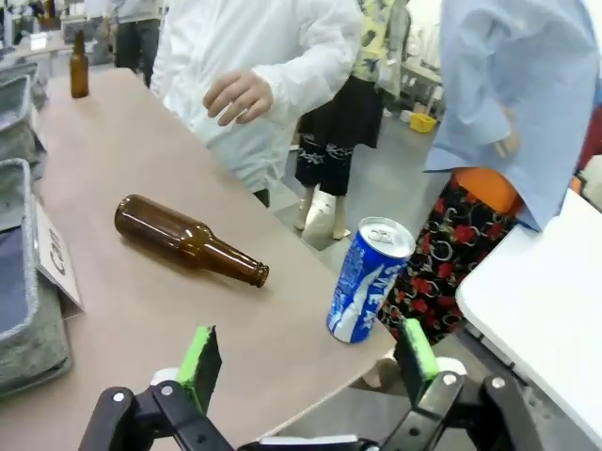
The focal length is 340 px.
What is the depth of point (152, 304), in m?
0.322
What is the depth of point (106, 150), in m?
0.540
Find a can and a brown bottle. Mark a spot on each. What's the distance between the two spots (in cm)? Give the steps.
Can: at (381, 249), depth ≈ 27.0 cm
Brown bottle: at (153, 225), depth ≈ 35.2 cm
Offset across the image ≈ 23.0 cm
Depth offset = 35.2 − 27.0 = 8.2 cm
Distance = √(offset across the image² + depth offset²) = √(23.0² + 8.2²) = 24.4 cm
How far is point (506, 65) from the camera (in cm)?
53.5
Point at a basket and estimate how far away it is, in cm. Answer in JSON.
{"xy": [420, 122], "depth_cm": 387.3}
